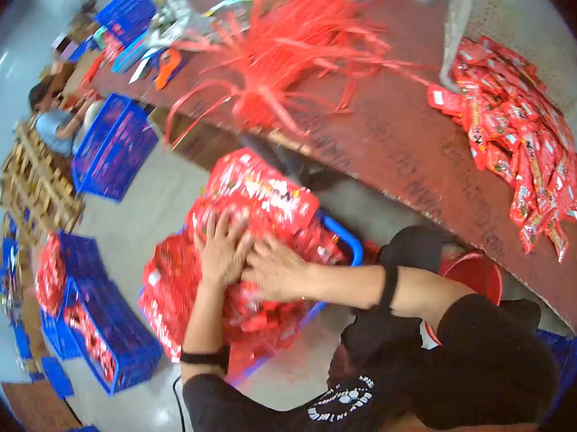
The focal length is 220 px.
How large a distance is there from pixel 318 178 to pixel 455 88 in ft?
1.851

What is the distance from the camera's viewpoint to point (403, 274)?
0.841 ft

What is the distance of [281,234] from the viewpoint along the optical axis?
1.446ft

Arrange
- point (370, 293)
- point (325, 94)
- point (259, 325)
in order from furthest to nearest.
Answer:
1. point (325, 94)
2. point (259, 325)
3. point (370, 293)

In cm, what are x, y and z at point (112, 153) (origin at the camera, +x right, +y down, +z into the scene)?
(-101.1, -35.1, 93.7)

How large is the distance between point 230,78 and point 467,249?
732mm

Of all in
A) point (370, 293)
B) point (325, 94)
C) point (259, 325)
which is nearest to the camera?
point (370, 293)

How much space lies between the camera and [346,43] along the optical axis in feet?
1.475

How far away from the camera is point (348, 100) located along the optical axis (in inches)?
16.84

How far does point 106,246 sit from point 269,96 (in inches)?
56.18

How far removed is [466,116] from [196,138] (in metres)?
0.857

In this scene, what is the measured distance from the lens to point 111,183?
3.332ft

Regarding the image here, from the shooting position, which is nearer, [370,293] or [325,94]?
[370,293]

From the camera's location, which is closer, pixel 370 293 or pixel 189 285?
pixel 370 293

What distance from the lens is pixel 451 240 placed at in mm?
350

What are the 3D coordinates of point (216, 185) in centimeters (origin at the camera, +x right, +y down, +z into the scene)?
(-16.9, -7.1, 50.0)

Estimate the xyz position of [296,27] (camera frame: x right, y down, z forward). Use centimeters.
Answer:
(2.8, -52.0, 44.5)

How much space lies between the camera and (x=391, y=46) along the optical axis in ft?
1.429

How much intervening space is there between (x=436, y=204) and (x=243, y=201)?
1.300ft

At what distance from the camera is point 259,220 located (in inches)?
17.56

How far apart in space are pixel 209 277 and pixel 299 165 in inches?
20.84

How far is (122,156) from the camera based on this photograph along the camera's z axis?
3.274ft
